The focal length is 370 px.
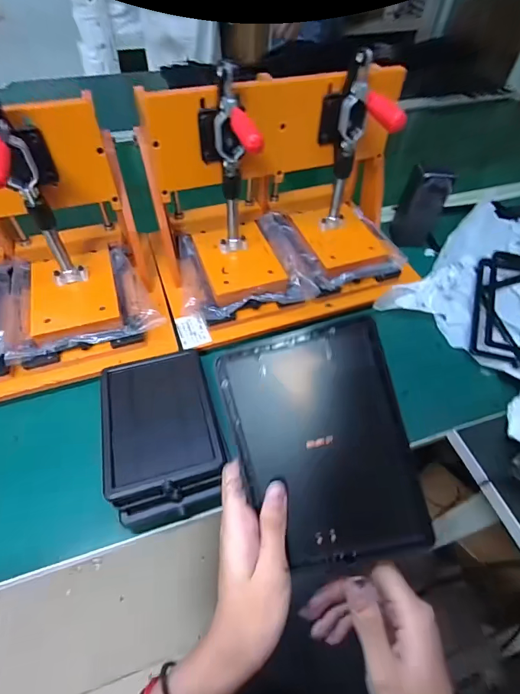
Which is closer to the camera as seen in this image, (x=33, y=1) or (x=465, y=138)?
(x=465, y=138)

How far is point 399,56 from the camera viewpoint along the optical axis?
4.170 ft

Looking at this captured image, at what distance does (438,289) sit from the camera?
56.1 cm

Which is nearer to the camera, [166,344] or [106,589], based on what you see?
[166,344]

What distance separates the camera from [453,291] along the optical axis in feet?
1.832

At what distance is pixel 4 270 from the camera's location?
0.515m

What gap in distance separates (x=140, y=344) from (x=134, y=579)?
787 millimetres

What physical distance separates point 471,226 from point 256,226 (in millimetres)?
365

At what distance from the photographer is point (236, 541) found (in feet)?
0.813

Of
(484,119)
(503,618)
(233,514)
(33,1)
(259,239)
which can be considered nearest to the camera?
(233,514)

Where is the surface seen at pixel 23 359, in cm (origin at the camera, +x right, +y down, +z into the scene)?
(-27.9, 1.4, 44.2)

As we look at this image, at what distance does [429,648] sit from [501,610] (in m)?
0.906

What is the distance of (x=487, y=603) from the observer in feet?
3.006

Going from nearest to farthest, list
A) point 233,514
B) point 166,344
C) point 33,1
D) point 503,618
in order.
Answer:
point 233,514 → point 166,344 → point 503,618 → point 33,1

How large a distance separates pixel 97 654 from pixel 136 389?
86.6cm

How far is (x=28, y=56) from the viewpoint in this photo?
77.04 inches

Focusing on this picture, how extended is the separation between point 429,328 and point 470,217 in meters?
0.237

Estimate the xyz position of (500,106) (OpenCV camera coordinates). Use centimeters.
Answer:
(75.5, -75.5, 117.0)

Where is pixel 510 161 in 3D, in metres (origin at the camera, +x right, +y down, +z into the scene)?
(0.804, -0.596, 1.196)

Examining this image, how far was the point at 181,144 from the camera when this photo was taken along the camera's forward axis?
442 millimetres

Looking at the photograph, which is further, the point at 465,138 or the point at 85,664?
the point at 465,138

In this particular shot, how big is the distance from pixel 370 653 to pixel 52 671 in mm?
1035

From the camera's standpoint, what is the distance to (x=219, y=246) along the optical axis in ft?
1.762
